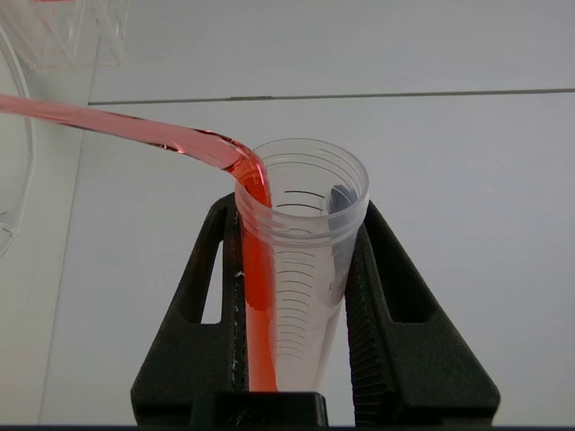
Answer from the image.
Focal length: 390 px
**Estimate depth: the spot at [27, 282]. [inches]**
11.0

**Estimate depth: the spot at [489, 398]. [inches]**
3.6

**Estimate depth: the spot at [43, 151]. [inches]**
12.2

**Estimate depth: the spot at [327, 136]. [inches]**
15.5

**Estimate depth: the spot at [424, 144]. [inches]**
15.4

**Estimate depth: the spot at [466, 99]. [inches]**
16.0

